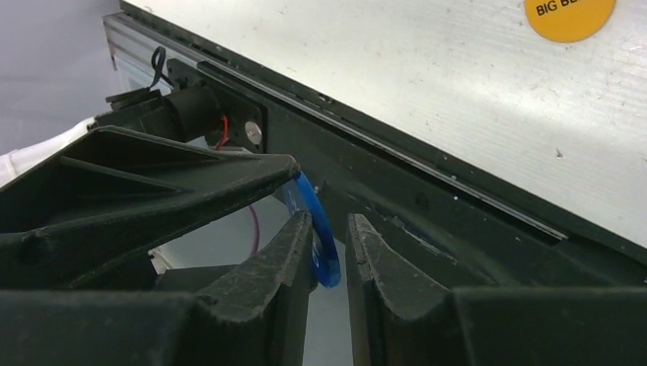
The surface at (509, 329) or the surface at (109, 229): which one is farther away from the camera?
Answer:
The surface at (109, 229).
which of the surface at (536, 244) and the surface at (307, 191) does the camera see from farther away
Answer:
The surface at (536, 244).
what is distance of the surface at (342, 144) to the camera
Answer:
0.426 m.
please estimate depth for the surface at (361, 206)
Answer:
0.444 m.
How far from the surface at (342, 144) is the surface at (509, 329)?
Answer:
0.398 m.
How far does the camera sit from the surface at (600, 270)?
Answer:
0.299 m.
